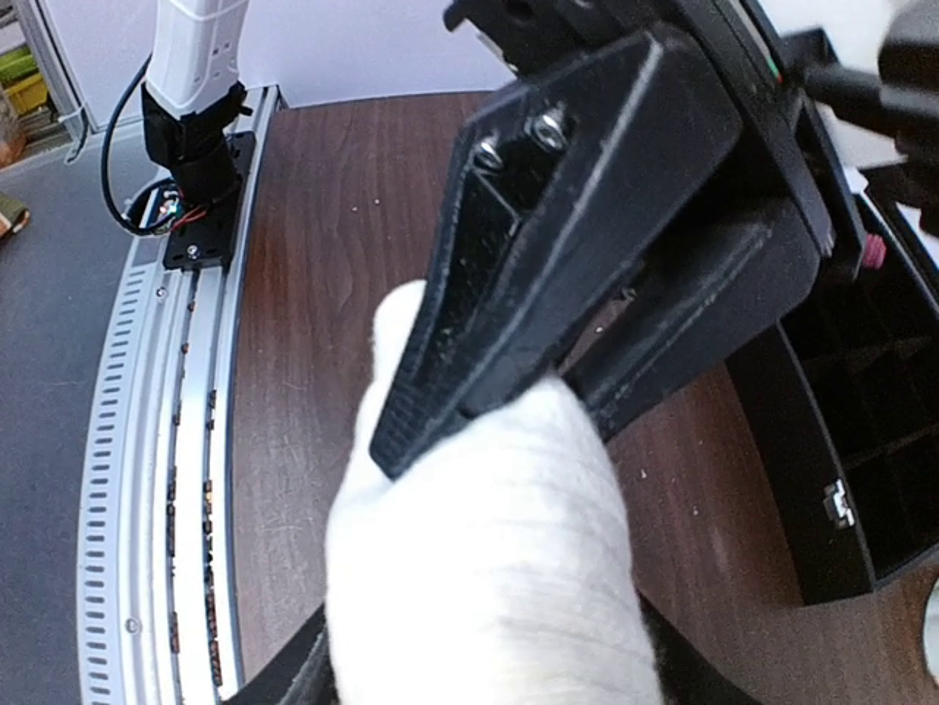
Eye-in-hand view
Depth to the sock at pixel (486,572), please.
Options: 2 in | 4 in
2 in
